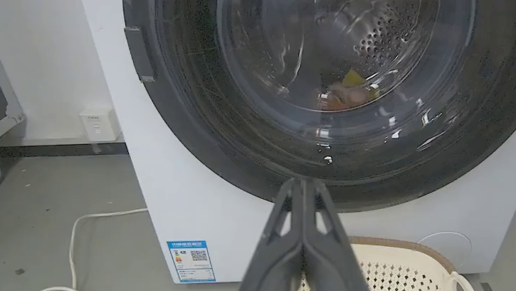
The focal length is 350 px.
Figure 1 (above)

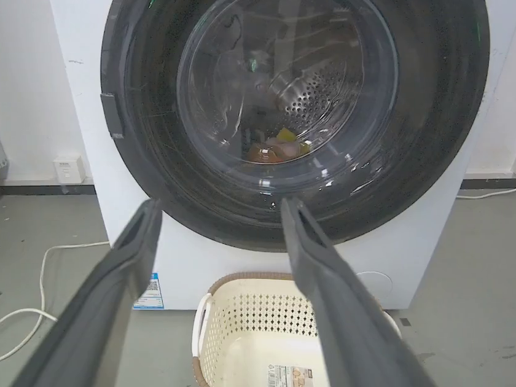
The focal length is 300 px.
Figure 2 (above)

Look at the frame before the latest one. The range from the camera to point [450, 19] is 415 millimeters.
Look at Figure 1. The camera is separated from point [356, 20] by 440 millimeters.
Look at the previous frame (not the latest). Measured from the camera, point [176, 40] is 424 millimeters away.
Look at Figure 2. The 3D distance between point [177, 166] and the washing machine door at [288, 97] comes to 200 millimeters.
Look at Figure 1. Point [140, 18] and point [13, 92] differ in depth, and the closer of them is point [140, 18].
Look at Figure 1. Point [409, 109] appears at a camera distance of 470 millimeters.
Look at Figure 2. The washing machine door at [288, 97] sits 462 millimeters from the camera.
